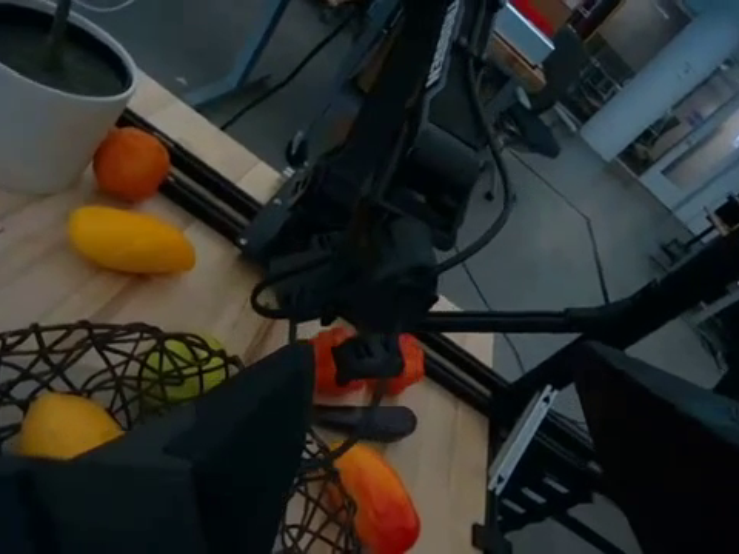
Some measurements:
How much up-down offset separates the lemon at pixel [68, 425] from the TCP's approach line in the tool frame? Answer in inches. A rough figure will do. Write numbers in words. Down by six inches
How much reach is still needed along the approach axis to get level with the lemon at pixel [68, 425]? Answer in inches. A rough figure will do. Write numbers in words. Seven inches
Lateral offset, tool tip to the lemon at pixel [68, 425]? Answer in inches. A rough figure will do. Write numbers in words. Left by nine inches
